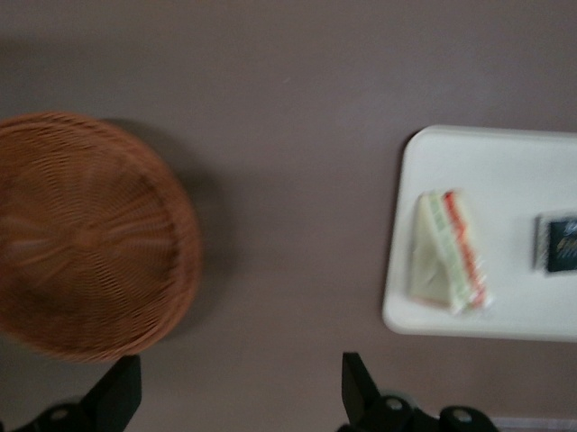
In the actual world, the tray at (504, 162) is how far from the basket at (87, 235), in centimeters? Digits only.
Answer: 52.0
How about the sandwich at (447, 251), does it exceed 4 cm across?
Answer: yes
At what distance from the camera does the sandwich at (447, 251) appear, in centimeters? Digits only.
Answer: 44.1
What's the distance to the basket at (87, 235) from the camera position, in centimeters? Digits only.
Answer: 43.1
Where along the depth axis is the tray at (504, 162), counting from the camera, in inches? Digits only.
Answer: 16.6
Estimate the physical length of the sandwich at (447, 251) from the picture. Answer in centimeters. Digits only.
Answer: 15.7
